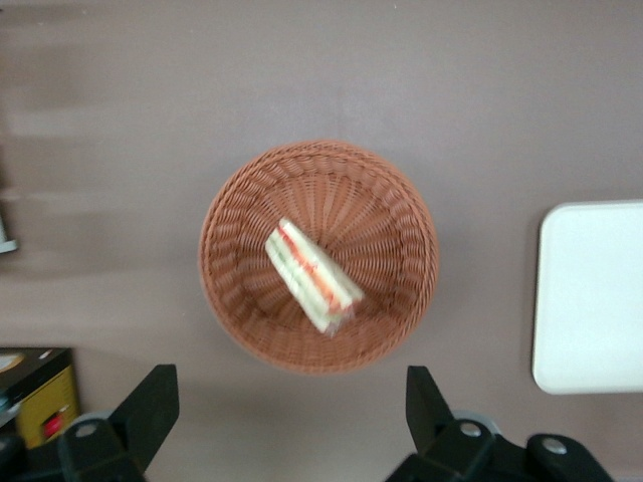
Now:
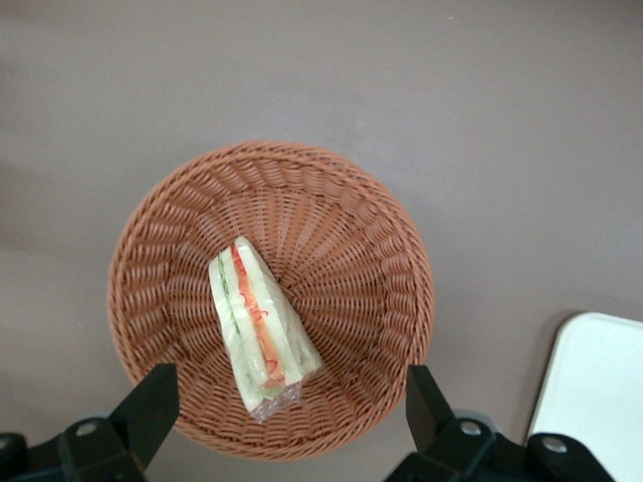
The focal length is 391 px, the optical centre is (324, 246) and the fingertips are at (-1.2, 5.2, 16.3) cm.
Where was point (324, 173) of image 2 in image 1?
[329, 157]
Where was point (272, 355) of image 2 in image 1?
[327, 293]
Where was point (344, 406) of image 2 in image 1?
[388, 322]
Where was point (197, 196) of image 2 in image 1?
[243, 198]
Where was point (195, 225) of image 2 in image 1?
[246, 219]
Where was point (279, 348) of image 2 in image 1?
[331, 287]
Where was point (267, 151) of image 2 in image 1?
[285, 152]
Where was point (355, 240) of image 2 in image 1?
[365, 199]
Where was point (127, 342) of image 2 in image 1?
[223, 314]
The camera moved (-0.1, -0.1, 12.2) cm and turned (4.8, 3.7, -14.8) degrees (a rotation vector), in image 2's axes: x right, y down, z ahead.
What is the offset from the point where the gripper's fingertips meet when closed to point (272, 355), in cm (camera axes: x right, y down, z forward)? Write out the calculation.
Same point in image 1: (327, 293)
Lens distortion: small
With the camera's turn undone = (327, 293) rotated by (-4.8, -3.7, 14.8) degrees = (285, 322)
Disparity in y = 322 - 355 = -33 px
Pixels from centre = 322 - 246 = 76 px
Depth = (focal length * move down - pixels from centre * move ahead) / disparity = (391 * (-0.1) - 76 * 12.2) / (-33) = (-39.1 - 927.2) / (-33) = -966.3 / (-33) = 29.3 cm
Right of the camera = (x - centre x) * depth / focal length = (272 - 324) * 29.3 / 391 = -3.9 cm
Down from the camera = (y - centre y) * depth / focal length = (355 - 246) * 29.3 / 391 = 8.2 cm
Offset = (right, down, depth) - fingertips = (-3.9, 8.2, 29.3) - (-1.2, 5.2, 16.3) = (-2.7, 3.0, 13.0) cm
Would the fingertips close on that exact spot? no
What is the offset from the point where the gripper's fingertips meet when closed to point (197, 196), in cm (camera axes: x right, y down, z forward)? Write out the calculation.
Same point in image 1: (243, 198)
Lens distortion: small
With the camera's turn undone = (243, 198) rotated by (-4.8, -3.7, 14.8) degrees = (228, 208)
Disparity in x = 228 - 197 = 31 px
Pixels from centre = 228 - 324 = -96 px
Depth = (focal length * move right - pixels from centre * move ahead) / disparity = (391 * (-0.1) - (-96) * 12.2) / 31 = (-39.1 - (-1171.2)) / 31 = 1132.1 / 31 = 36.5 cm
Right of the camera = (x - centre x) * depth / focal length = (197 - 324) * 36.5 / 391 = -11.9 cm
Down from the camera = (y - centre y) * depth / focal length = (196 - 246) * 36.5 / 391 = -4.7 cm
Offset = (right, down, depth) - fingertips = (-11.9, -4.7, 36.5) - (-1.2, 5.2, 16.3) = (-10.7, -9.9, 20.2) cm
Would the fingertips close on that exact spot? no
